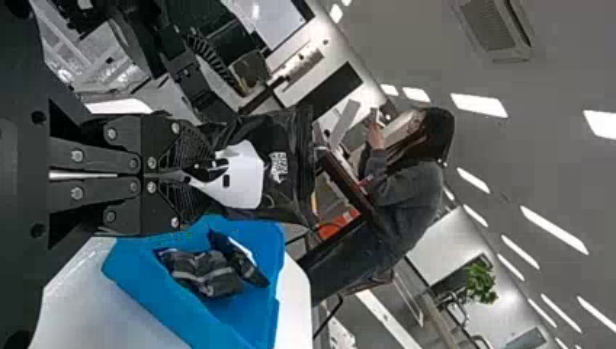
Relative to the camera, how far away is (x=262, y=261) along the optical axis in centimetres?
57.7

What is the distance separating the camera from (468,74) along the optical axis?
368.4 cm

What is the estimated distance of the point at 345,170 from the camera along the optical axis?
135.5 cm

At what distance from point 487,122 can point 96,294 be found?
4523 mm

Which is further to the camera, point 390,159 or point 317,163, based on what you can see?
point 390,159

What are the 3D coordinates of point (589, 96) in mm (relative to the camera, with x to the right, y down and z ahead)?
(2140, -592, 2419)

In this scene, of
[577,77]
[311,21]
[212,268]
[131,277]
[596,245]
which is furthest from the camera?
[311,21]

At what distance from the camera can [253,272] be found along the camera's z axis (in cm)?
47.4

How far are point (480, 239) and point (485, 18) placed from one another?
5264 millimetres

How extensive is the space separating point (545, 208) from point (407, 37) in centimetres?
294.2

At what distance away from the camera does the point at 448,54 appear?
375.5cm

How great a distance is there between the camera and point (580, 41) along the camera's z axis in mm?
2165

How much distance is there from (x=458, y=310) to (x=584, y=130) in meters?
5.14

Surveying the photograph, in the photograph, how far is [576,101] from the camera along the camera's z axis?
2557 mm

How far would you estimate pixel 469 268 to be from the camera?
6704 mm

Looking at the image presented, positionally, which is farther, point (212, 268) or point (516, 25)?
point (516, 25)

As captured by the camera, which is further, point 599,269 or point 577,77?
point 599,269

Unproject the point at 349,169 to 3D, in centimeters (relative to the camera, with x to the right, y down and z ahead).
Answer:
(17.5, -1.8, 149.2)

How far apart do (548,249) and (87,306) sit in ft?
19.60

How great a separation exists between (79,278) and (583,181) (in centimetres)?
408.9

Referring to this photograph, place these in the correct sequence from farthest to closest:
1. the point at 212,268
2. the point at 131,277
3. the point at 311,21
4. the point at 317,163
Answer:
1. the point at 311,21
2. the point at 317,163
3. the point at 212,268
4. the point at 131,277

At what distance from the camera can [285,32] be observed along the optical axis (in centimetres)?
588.6

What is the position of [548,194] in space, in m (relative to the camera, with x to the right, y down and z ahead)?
(2.912, 0.258, 3.856)
